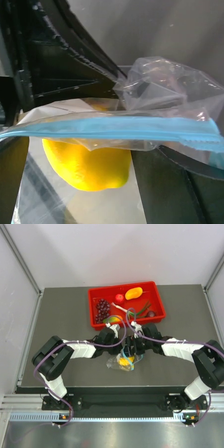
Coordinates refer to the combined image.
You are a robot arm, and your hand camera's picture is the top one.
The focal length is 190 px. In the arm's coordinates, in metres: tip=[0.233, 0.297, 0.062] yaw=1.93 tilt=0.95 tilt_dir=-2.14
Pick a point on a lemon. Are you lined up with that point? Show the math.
Lemon: at (86, 167)
Where the gripper would land, going straight down: (112, 121)
Gap right in the picture ≈ 0.013 m, after correcting for the viewing angle (in raw pixels, the point is left of the landing spot)
Gap up in the picture ≈ -0.021 m
Picture right, in the arm's axes = (cos(yaw), sin(yaw)) = (cos(1.93), sin(1.93)) = (-0.352, 0.936)
Picture up, in the arm's axes = (-sin(yaw), cos(yaw)) = (-0.936, -0.352)
Move = gap right * picture right + gap up * picture up = 0.013 * (-0.352, 0.936) + (-0.021) * (-0.936, -0.352) = (0.015, 0.020) m
New position = tip + move = (0.233, 0.297) + (0.015, 0.020) = (0.248, 0.317) m
Length of the move = sqrt(0.015^2 + 0.020^2) = 0.025 m
Lined up (within 0.02 m)? 0.025 >= 0.02, so no
